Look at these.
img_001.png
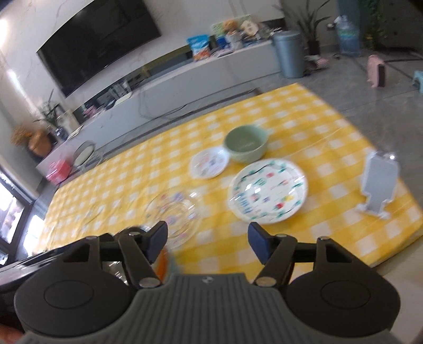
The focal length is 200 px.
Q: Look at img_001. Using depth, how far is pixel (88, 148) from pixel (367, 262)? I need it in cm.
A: 189.1
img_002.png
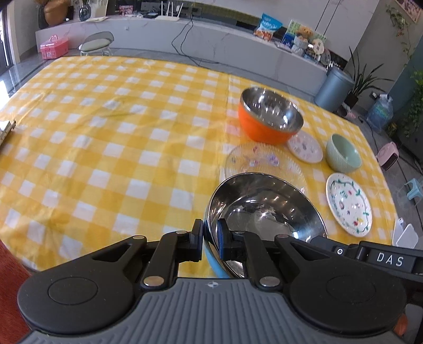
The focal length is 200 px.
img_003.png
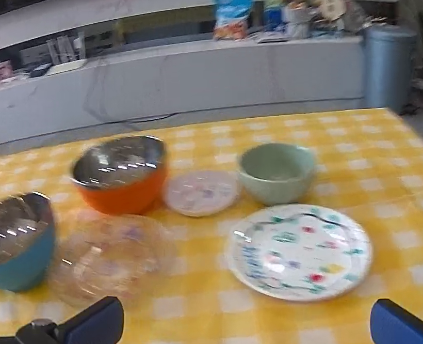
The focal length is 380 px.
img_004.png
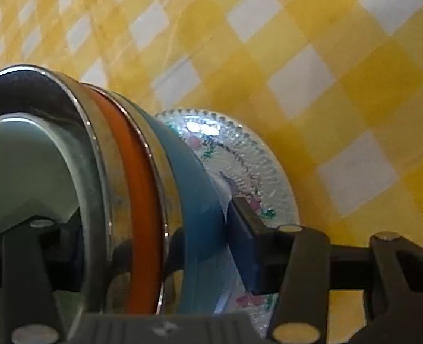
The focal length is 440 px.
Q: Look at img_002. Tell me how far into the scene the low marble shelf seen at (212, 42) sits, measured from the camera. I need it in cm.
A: 133.2
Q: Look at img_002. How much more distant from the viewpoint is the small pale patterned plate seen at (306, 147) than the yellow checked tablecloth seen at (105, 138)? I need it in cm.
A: 10.3
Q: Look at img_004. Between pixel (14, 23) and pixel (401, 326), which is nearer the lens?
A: pixel (401, 326)
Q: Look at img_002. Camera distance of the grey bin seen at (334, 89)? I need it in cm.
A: 129.6
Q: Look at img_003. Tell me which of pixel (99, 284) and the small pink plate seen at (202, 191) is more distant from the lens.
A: small pink plate seen at (202, 191)
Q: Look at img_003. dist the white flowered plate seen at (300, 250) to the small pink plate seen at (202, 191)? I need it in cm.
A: 16.8
